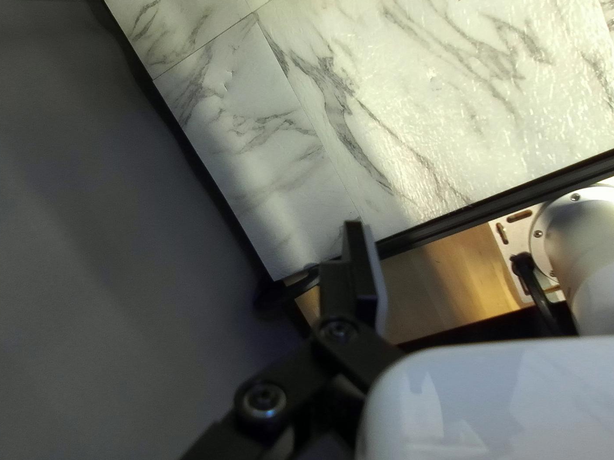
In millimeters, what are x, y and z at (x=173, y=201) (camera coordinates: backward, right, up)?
(-591, -164, 35)

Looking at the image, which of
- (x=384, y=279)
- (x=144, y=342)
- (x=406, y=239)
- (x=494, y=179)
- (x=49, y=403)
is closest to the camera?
(x=49, y=403)

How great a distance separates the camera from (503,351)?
81 mm

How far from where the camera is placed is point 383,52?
524mm

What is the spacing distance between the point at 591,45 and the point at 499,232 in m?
0.21

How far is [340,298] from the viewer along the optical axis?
12.3 cm

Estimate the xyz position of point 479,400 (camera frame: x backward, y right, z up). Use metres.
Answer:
(-0.072, 0.026, -0.026)

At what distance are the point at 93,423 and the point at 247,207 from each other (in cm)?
32.6

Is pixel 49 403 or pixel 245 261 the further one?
pixel 245 261

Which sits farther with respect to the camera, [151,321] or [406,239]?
[406,239]

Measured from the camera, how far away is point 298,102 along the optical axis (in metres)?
0.57

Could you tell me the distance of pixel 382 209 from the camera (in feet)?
1.95

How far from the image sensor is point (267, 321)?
67.4 cm

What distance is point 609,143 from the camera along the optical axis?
0.51 meters

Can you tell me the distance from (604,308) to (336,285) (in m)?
0.34

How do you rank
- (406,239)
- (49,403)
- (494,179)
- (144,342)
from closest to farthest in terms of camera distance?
(49,403) < (144,342) < (494,179) < (406,239)

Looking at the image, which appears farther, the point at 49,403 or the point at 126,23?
the point at 126,23

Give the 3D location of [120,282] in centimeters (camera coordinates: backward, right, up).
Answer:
(-47.7, -18.6, -5.3)

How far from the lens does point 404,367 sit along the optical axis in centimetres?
8.0

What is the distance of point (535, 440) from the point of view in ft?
0.22

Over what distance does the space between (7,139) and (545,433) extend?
48.2 cm

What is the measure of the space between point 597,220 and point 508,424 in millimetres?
462

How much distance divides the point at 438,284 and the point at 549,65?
0.28m
